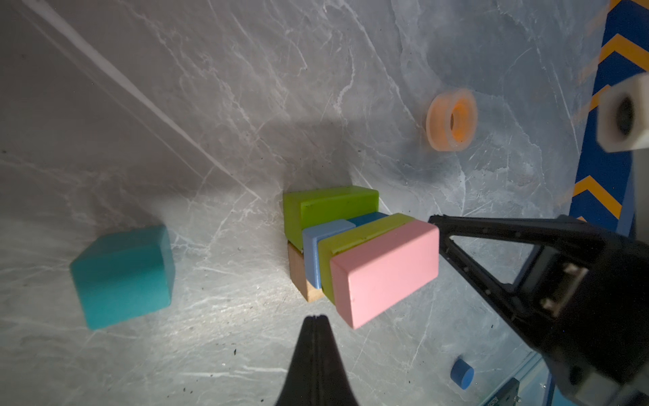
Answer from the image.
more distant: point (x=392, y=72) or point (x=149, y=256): Point (x=392, y=72).
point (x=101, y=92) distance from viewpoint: 0.106 meters.
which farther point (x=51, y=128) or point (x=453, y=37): Point (x=453, y=37).
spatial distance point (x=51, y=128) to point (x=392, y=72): 0.210 meters.
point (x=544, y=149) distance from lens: 0.346 meters.
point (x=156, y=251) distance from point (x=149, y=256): 0.003 meters.
